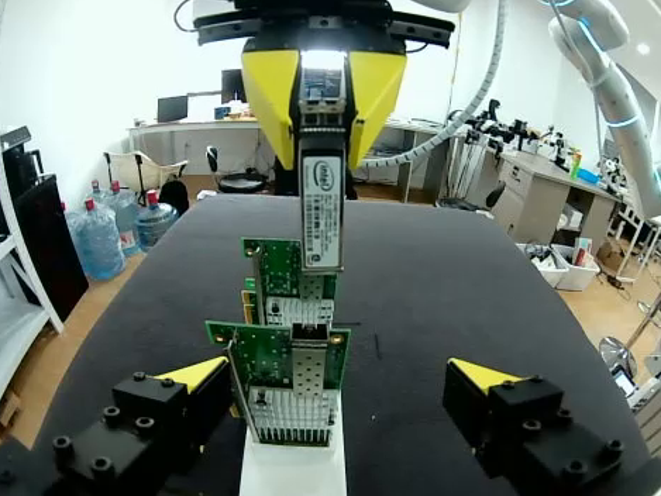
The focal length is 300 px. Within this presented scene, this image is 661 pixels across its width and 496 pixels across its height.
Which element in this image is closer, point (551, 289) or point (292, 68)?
point (292, 68)

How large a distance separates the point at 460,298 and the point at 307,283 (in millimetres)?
274

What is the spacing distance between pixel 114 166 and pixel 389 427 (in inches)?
88.53

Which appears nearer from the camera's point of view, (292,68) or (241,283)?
(292,68)

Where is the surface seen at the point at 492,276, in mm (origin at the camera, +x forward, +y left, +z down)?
(435, -266, 47)

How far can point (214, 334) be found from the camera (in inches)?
4.98

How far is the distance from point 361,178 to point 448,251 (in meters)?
2.579

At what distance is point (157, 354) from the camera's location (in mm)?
265

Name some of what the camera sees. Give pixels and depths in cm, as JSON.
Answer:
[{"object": "green cards", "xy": [292, 383], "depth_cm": 14.5}]

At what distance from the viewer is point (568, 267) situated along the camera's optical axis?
153.6 centimetres

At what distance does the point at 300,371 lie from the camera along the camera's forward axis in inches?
4.99

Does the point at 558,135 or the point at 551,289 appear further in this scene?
the point at 558,135

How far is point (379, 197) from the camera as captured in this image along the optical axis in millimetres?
2738

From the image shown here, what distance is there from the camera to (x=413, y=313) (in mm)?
357

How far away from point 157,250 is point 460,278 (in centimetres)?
48.9

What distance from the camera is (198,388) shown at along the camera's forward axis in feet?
0.254

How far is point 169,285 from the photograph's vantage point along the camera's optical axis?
0.364m

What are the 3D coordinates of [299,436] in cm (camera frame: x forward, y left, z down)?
(17.3, 2.2, 12.9)
